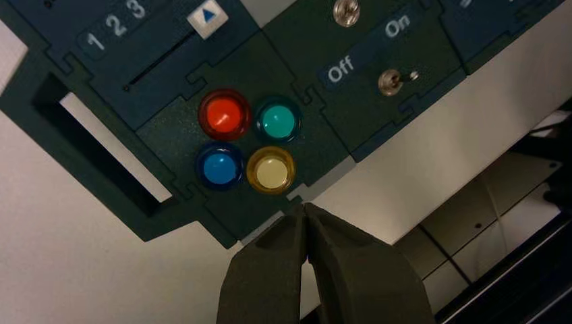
What distance separates the teal-green button near (278, 119) from the camera? Roughly is fine. Answer in a sentence. The camera is separated from the teal-green button near (278, 119) by 182 millimetres.
Give your best guess for how wide the teal-green button near (278, 119) is. Roughly is fine. Answer in a sentence. The teal-green button near (278, 119) has a width of 21 millimetres.
How far should the jaws open to grab the blue button near (219, 168)? Roughly is fine. Answer in a sentence. In reality, the blue button near (219, 168) is 21 millimetres wide.
How far is the teal-green button near (278, 119) to the blue button near (219, 168)? Roughly is fine. Answer in a sentence. The teal-green button near (278, 119) and the blue button near (219, 168) sit about 48 millimetres from each other.
Estimate depth: the blue button near (219, 168). Roughly is fine. Answer in a sentence. The z-distance from the camera to the blue button near (219, 168) is 185 millimetres.
